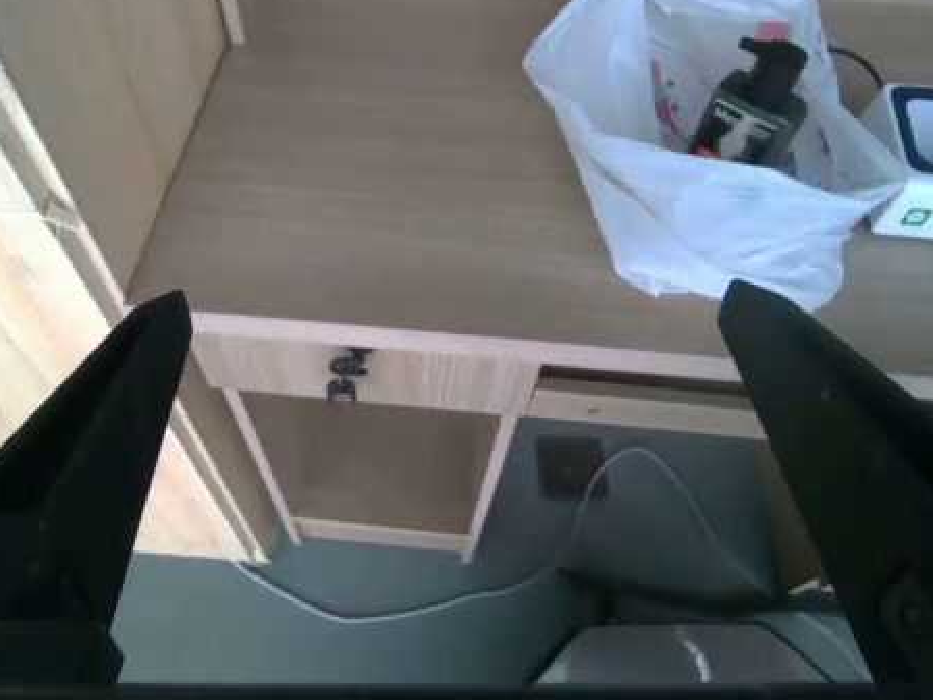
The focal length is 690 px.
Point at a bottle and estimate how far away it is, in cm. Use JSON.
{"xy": [755, 115], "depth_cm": 47.8}
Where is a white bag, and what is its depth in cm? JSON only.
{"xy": [709, 223], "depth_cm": 45.0}
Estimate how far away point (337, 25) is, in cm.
69.3
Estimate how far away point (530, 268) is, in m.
0.517
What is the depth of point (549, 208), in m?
0.552
